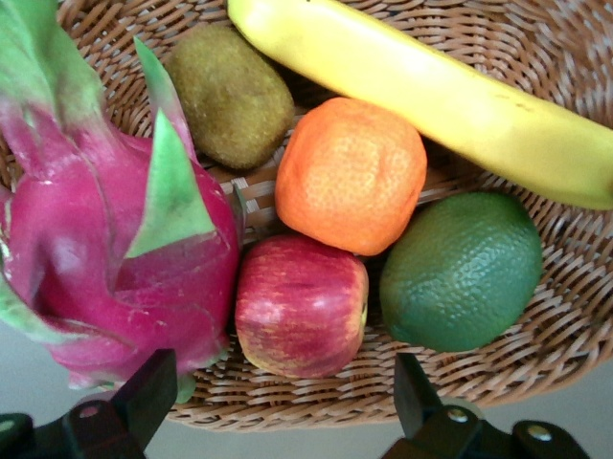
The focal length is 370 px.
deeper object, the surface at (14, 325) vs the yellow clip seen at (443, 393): Not in frame
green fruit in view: Yes
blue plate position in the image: Blue plate not visible
